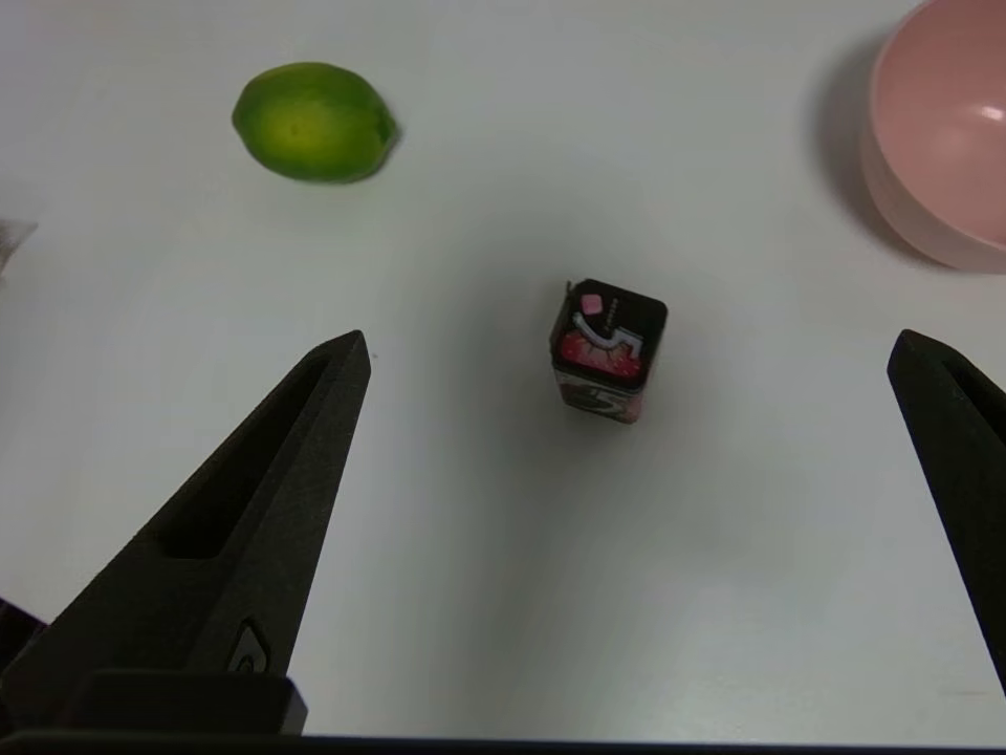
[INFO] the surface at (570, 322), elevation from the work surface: 3 in
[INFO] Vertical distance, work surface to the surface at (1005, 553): 10 in
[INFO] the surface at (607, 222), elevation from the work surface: 0 in
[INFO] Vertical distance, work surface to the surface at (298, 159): 2 in
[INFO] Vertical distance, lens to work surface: 14 in
